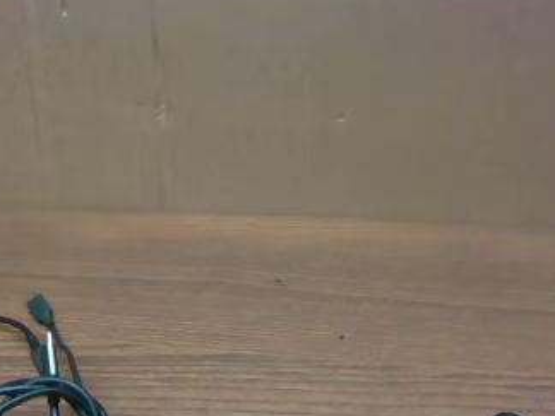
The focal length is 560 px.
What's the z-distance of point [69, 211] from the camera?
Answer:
about 633mm
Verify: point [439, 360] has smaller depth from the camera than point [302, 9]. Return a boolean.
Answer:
true
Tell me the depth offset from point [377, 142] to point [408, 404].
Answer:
about -239mm
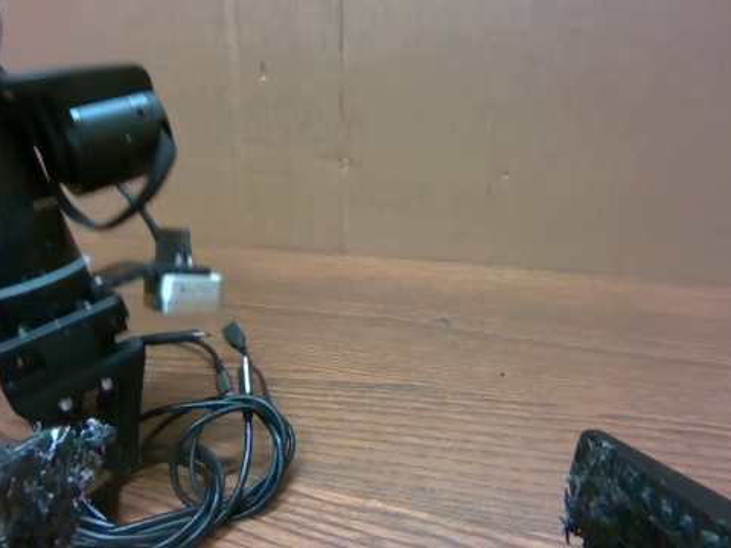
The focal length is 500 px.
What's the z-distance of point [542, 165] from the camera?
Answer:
about 560mm
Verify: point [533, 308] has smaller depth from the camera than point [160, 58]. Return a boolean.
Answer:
true
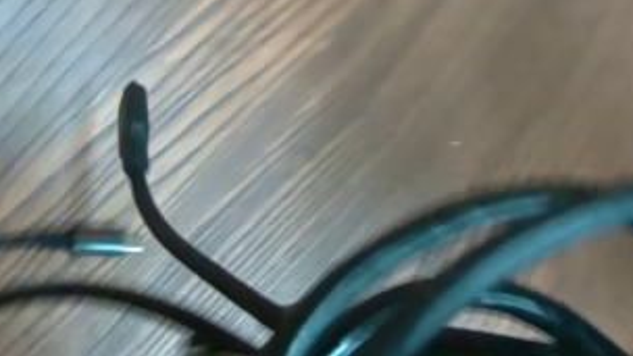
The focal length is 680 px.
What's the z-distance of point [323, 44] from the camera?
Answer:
about 326mm
